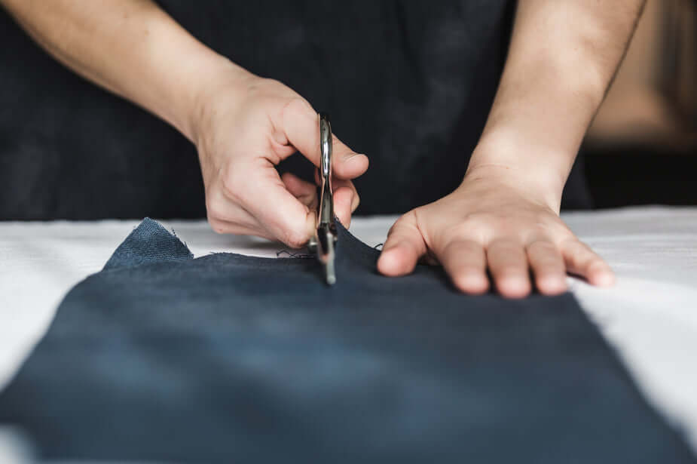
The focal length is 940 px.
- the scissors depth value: 0.771 m
